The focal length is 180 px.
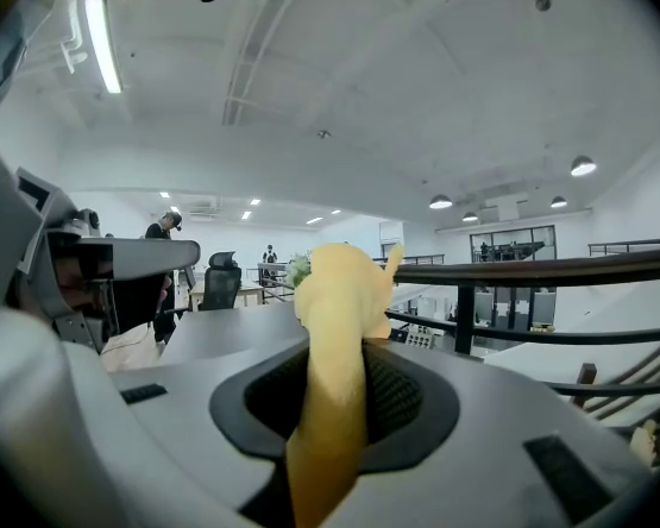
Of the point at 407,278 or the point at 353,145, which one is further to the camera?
the point at 353,145

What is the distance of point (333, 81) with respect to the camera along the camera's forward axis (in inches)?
71.69

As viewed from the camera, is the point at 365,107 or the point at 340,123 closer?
the point at 365,107

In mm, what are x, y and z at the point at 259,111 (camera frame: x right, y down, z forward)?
(-1190, -2491, 2272)

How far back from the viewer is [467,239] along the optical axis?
519.0cm

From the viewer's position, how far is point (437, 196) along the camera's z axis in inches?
130.41

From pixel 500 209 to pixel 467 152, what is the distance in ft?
7.95

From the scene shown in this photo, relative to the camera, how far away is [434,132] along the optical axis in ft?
8.66

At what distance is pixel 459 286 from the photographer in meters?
0.55

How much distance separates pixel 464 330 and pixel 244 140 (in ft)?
12.03

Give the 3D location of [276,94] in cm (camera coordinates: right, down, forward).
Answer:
(-84.2, -253.9, 200.1)

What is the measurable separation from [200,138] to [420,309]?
882.5cm

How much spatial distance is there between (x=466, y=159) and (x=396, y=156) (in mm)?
1773

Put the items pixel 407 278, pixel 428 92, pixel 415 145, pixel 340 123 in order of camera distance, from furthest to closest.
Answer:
pixel 415 145 → pixel 340 123 → pixel 428 92 → pixel 407 278

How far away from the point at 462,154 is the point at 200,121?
17.415 ft

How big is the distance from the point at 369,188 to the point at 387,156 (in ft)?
2.83

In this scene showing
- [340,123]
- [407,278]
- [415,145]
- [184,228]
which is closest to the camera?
[407,278]

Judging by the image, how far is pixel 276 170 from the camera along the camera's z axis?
9.638 ft

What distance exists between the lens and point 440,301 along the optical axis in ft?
22.25

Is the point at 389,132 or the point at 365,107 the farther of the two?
the point at 389,132

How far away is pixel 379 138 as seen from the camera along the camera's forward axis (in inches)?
119.64

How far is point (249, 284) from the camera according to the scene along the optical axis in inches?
83.39

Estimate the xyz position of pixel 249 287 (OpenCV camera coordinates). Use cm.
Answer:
(-92.3, 27.4, 197.4)
